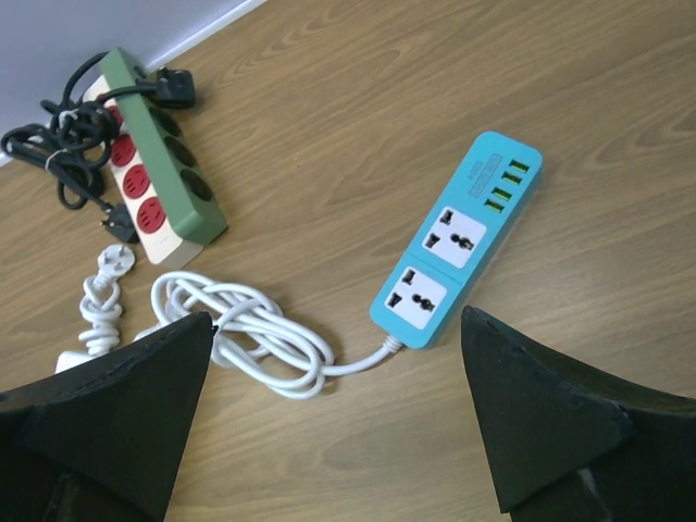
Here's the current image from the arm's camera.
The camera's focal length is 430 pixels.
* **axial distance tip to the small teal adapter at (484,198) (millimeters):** 142
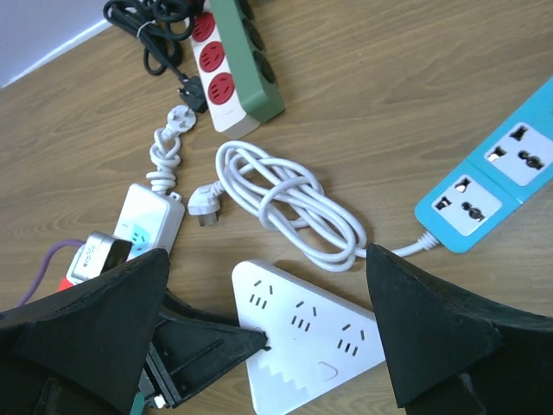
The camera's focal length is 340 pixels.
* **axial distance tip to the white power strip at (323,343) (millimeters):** 13
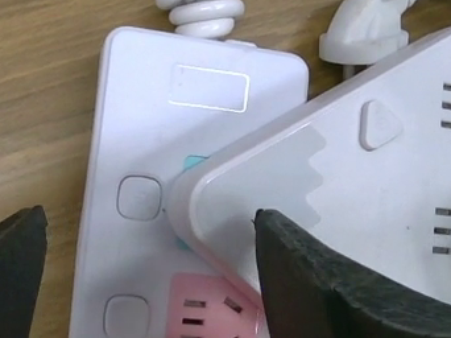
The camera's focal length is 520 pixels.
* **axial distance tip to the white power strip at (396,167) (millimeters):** 21
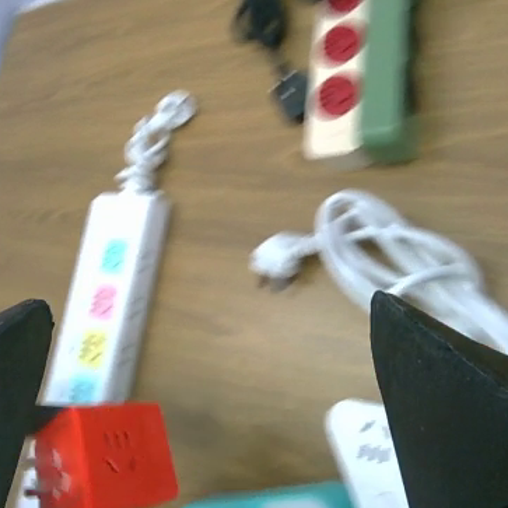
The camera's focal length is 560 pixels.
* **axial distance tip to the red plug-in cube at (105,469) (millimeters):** 13
